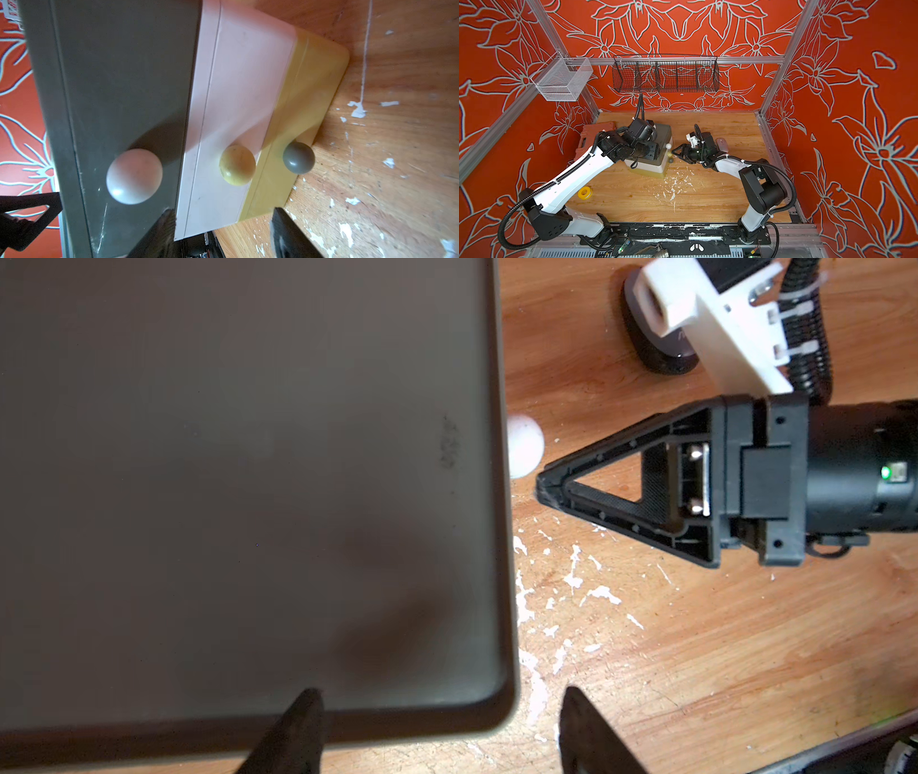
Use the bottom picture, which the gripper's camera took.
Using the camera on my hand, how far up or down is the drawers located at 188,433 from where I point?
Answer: up by 5 centimeters
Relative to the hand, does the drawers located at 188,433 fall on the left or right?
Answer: left
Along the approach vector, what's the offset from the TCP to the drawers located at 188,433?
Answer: 6 centimeters
